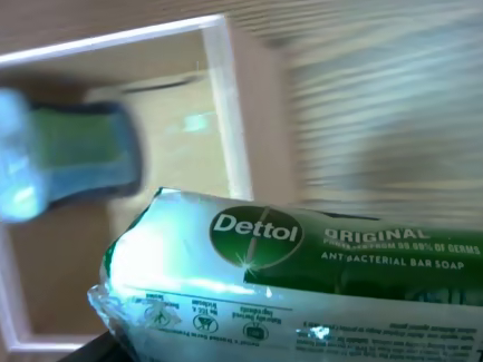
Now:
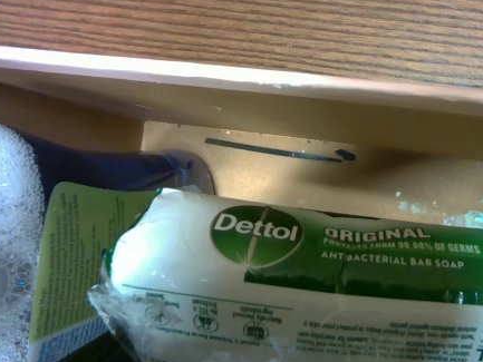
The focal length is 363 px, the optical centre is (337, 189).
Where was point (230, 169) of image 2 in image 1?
[139, 105]
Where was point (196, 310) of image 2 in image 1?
moved
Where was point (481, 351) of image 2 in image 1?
moved
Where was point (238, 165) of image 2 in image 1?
[143, 101]
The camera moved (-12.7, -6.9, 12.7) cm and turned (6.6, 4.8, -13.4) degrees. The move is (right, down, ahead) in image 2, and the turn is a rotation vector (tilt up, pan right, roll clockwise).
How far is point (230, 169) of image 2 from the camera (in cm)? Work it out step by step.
In image 1: (139, 105)
Lens distortion: small
Without the rotation = (139, 105) rotated by (-6.6, -4.8, 13.4) degrees = (125, 97)
Shift in x = 125 - 230 = -105 px
Pixels from centre = 125 - 337 = -212 px
Depth = (focal length · move right - pixels from centre · move ahead) / shift = (363 · (-12.7) - (-212) · 12.7) / (-105) = (-4610.1 - (-2692.4)) / (-105) = -1917.7 / (-105) = 18.3 cm
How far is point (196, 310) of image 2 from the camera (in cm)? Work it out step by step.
In image 1: it moved, so can't triangulate
Depth by eye ≈ 6.4 cm
